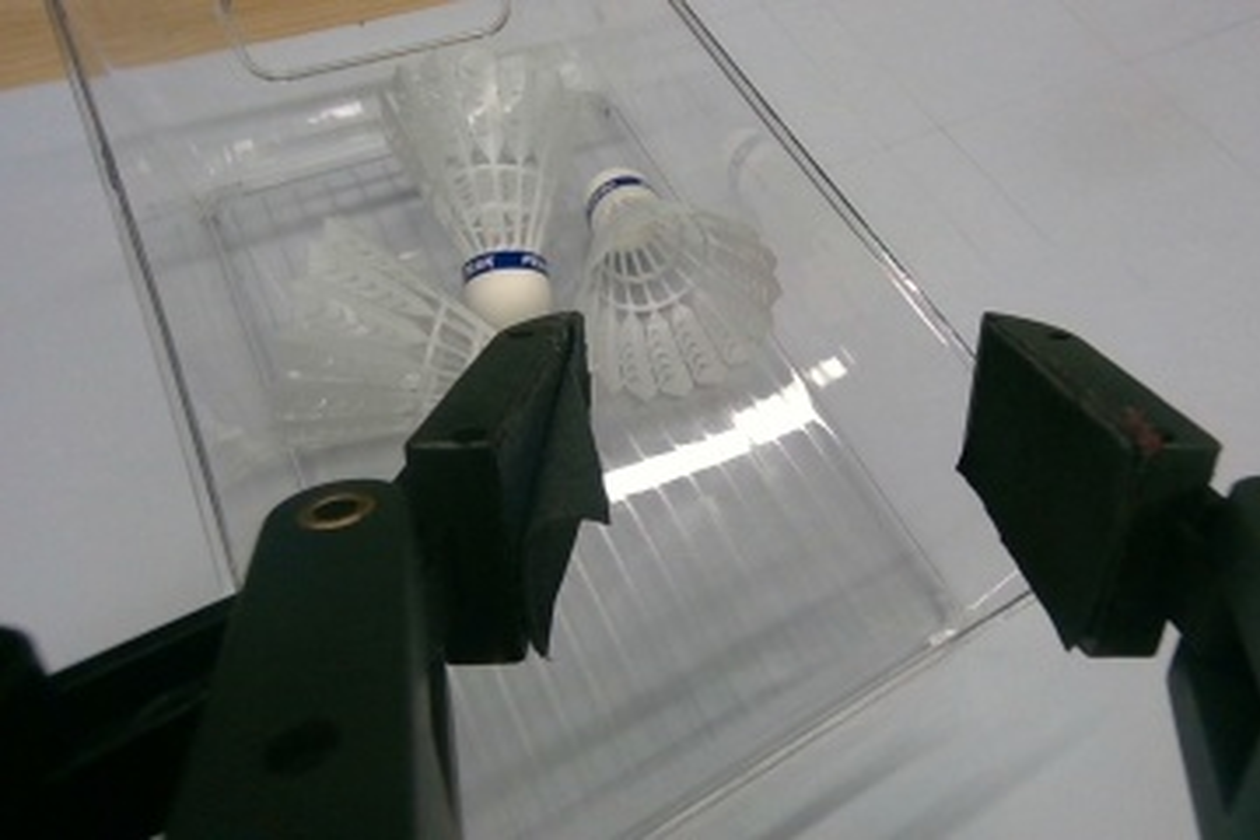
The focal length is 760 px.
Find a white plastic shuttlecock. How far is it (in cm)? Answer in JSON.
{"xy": [677, 295], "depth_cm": 25.4}
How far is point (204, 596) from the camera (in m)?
0.199
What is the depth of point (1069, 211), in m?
0.315
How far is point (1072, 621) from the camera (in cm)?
8.9
